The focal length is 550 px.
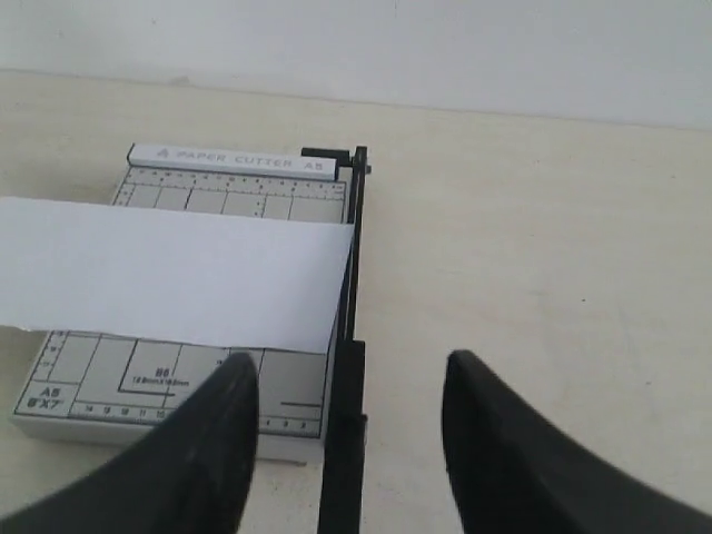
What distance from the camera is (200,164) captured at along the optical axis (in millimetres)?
431

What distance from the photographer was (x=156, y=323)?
346 millimetres

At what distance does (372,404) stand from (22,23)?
0.480m

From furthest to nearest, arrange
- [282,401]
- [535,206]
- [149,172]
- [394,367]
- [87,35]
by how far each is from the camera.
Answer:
[87,35] > [535,206] > [149,172] > [394,367] > [282,401]

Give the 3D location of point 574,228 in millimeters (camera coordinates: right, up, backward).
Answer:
(184, 12, -460)

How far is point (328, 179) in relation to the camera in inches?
17.03

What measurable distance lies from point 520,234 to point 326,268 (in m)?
0.176

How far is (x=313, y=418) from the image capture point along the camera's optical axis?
1.020 feet

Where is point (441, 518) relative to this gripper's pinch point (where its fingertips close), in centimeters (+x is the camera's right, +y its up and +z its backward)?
(5.0, -12.5, -19.5)

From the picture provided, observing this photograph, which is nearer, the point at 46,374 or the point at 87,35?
the point at 46,374

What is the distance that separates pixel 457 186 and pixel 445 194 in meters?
0.016

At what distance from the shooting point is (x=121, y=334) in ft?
1.117

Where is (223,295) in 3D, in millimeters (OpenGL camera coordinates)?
(-86, -34, -361)

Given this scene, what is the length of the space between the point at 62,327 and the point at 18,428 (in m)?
0.061

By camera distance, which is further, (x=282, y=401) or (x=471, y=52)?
(x=471, y=52)

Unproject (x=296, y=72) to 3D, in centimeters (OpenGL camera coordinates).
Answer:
(-5.7, 16.7, -53.7)

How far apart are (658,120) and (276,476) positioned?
1.578ft

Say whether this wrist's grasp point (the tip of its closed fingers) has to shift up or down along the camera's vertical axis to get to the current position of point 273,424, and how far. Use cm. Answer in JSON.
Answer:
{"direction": "down", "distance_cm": 7.0}

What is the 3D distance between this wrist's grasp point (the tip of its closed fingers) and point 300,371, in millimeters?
216

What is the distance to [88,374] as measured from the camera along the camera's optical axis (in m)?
0.324

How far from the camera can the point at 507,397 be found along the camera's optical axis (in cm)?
9.6

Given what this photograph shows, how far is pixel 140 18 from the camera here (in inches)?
19.97

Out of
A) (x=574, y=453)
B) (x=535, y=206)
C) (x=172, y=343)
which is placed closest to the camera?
(x=574, y=453)

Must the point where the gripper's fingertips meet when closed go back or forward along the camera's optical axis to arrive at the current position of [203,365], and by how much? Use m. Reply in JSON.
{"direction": "forward", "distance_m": 0.209}

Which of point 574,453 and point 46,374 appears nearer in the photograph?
point 574,453

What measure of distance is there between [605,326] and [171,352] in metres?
0.300

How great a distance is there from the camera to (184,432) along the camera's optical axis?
0.083 meters
